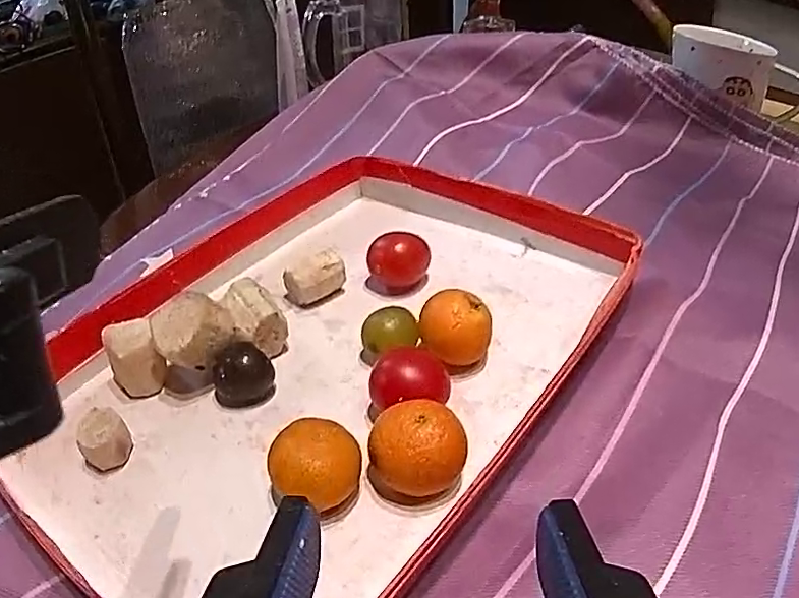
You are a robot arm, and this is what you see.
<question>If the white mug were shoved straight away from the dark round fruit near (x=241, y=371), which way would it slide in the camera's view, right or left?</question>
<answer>right</answer>
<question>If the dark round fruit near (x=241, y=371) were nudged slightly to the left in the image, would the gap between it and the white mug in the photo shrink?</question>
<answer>no</answer>
